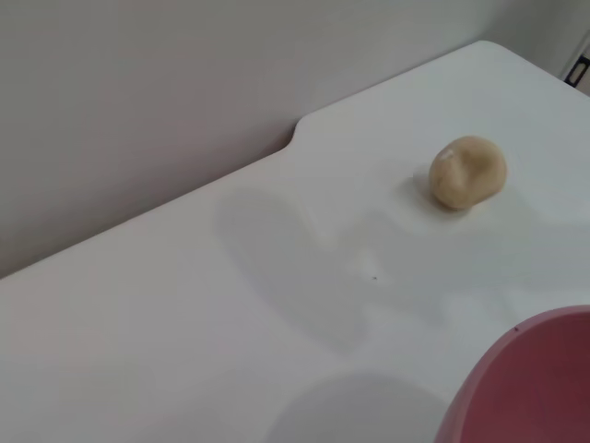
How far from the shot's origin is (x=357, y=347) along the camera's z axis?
34.8 centimetres

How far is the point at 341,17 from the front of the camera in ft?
1.54

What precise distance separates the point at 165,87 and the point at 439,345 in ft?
0.79

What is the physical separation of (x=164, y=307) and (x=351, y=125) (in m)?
0.27

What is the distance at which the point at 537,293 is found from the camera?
0.42 metres

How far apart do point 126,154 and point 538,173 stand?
38.1cm

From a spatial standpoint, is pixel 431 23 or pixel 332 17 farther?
pixel 431 23

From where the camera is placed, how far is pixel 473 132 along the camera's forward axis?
0.57m

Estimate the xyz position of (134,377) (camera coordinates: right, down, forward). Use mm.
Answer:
(-82, 82, 302)

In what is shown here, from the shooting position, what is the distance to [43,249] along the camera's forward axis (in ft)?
1.22

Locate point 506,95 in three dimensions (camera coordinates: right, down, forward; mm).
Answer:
(246, -145, 641)

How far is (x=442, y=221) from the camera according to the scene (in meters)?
0.45

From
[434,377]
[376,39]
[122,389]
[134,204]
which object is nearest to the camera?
[122,389]

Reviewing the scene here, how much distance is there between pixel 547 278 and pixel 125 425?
322 mm

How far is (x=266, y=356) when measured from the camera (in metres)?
0.33

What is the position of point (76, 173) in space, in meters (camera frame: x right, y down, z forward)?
(-0.132, -0.032, 0.351)

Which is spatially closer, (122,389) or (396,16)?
(122,389)

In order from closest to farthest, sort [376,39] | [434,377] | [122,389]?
1. [122,389]
2. [434,377]
3. [376,39]

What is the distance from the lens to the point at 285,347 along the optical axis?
0.34m

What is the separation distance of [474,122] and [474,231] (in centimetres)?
17.4

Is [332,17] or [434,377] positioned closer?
[434,377]

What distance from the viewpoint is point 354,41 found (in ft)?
1.66
